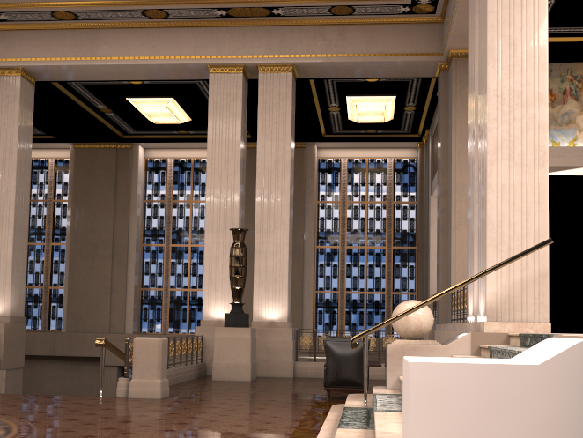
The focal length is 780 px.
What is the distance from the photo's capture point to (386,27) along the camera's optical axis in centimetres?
1590

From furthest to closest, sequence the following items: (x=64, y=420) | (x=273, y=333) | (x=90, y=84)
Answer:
(x=90, y=84) → (x=273, y=333) → (x=64, y=420)

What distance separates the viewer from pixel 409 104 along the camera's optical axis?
63.3ft

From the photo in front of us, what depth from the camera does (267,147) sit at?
16.0 m

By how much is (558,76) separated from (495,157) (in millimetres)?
7538

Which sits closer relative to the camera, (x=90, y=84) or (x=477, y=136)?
(x=477, y=136)

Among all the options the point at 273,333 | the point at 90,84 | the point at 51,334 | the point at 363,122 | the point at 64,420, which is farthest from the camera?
the point at 51,334

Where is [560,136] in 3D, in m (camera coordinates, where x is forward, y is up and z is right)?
(15.48, 1.63, 5.33)

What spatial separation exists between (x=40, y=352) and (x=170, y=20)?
36.5ft

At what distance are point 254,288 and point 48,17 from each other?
276 inches

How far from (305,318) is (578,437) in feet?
60.2

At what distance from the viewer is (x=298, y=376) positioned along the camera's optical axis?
15.1 metres

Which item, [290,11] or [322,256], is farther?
[322,256]

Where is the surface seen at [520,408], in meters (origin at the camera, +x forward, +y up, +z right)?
(3.98, -0.99, 1.19)

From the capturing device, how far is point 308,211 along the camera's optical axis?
74.1ft

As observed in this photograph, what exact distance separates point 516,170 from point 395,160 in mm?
14179

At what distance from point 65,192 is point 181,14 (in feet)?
32.4

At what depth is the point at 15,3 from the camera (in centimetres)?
1580

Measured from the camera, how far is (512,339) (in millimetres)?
8499

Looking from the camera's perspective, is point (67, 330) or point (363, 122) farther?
point (67, 330)

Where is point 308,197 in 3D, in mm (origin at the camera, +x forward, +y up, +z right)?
(22642, 605, 500)

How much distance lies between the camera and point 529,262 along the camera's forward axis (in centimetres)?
884

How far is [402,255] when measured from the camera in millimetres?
22711
